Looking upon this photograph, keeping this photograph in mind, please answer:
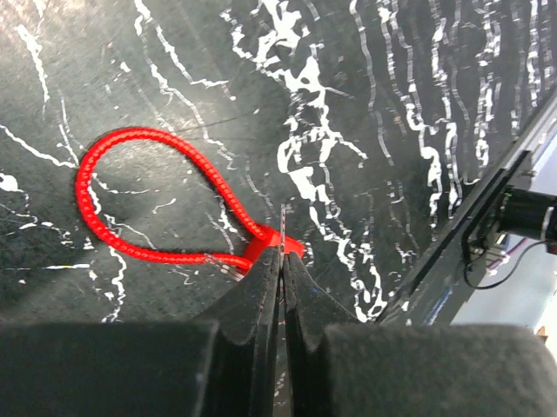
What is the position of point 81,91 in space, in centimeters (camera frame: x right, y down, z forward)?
(-8.4, -5.0, 16.1)

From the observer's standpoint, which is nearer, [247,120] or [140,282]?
[140,282]

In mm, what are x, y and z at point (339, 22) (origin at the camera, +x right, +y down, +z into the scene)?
(41, -123, 248)

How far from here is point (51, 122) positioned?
0.515 feet

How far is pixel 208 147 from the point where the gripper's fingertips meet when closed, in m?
0.087

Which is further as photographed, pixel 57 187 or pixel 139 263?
pixel 139 263

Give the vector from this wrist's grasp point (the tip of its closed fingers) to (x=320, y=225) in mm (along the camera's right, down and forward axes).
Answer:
(31, -6, 132)

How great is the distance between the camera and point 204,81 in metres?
0.196

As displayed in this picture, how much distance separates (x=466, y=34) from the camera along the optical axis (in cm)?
35.8

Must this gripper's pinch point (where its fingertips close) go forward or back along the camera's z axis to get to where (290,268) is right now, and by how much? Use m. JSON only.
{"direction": "back", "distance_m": 0.031}

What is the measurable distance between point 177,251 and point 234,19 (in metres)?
0.128

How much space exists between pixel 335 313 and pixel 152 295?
0.148 metres

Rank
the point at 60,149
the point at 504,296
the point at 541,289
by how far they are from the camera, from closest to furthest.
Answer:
1. the point at 60,149
2. the point at 504,296
3. the point at 541,289

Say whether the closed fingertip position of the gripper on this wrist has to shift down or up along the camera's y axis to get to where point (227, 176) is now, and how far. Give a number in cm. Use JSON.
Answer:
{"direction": "up", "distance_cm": 3.7}

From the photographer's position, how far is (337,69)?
0.840 ft

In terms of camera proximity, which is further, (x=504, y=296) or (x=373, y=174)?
(x=504, y=296)

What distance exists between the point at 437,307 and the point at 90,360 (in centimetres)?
48.8

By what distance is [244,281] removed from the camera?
0.107 metres

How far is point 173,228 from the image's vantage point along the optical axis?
0.204m

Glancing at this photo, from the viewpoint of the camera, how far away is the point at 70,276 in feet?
0.574

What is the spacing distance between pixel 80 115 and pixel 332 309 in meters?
0.140

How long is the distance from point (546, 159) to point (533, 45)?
0.721 feet

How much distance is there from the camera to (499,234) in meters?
0.520

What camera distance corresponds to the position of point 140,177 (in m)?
0.186

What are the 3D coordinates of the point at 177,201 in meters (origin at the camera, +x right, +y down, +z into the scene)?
(-0.054, -0.003, 0.202)

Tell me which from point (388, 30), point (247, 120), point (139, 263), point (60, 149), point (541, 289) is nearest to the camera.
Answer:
point (60, 149)

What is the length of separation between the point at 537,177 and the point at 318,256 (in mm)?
506
